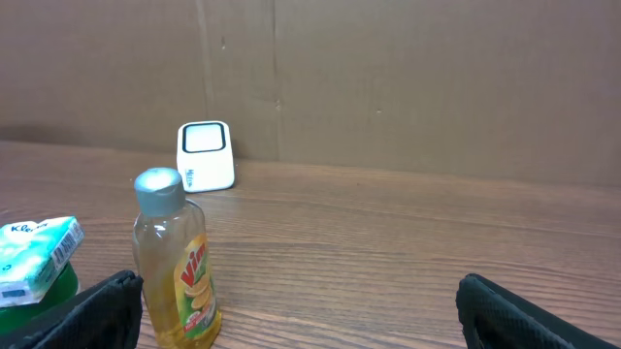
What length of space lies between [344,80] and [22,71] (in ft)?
2.346

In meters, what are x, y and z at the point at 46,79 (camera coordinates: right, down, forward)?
(-0.581, -0.207, 0.692)

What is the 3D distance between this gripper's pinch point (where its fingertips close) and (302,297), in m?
0.253

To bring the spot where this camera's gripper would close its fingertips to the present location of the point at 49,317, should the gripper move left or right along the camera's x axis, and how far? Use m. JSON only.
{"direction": "left", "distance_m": 0.053}

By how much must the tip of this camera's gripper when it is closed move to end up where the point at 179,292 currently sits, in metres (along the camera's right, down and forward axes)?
(-0.097, 0.056, 0.142)

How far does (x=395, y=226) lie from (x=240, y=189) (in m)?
0.265

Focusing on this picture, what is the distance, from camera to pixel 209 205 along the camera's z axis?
49.6 centimetres

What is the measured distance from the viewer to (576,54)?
0.487 m

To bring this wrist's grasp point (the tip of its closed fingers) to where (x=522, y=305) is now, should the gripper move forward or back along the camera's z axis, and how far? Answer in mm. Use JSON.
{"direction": "back", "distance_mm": 23}

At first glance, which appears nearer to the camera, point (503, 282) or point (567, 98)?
point (503, 282)

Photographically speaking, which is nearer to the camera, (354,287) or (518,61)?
(354,287)

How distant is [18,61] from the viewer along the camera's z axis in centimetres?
68.5

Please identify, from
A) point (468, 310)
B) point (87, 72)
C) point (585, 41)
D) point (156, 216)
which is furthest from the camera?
point (87, 72)

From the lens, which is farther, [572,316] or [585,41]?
[585,41]

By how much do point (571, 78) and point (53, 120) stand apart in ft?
3.440

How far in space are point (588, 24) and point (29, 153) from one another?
1075 mm

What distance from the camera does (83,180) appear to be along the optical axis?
1.876 ft

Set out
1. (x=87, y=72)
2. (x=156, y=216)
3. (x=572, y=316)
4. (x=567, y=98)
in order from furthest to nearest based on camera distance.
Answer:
(x=87, y=72)
(x=567, y=98)
(x=572, y=316)
(x=156, y=216)

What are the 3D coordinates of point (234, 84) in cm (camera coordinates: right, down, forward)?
(-14.3, -17.2, 61.1)

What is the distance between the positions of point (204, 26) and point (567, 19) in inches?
23.31

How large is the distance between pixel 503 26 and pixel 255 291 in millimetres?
531

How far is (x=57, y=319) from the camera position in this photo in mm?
64

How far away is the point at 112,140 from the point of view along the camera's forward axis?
725 mm

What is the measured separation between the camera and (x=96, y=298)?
74mm

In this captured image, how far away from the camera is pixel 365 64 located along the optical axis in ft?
1.807

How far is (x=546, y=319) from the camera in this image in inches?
2.63

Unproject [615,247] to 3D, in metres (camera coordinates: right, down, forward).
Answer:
(0.401, 0.097, 0.407)
